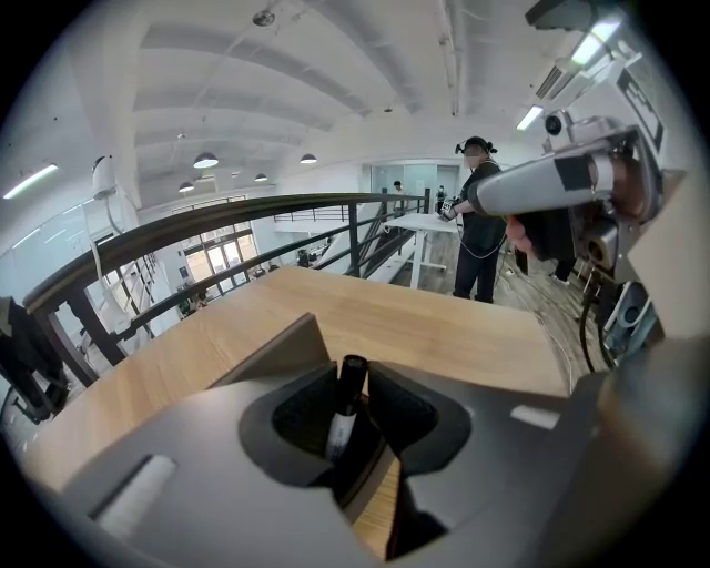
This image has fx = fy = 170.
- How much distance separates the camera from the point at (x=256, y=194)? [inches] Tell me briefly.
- The point at (x=256, y=194) appears at a camera distance of 220.4 in.
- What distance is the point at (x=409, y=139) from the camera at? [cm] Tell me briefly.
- The point at (x=409, y=139) lies at roughly 362.9 cm from the camera.
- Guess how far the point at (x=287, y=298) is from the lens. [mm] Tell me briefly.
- The estimated depth of the point at (x=287, y=298) from the camera is 397 mm.
